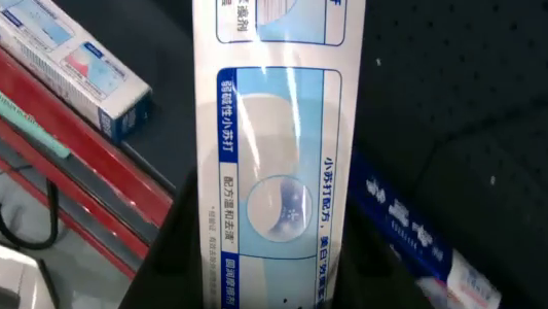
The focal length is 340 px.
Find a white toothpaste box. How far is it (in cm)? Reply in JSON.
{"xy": [26, 25], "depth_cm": 24.5}
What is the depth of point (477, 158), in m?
0.41
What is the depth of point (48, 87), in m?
0.28
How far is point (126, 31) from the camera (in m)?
0.33
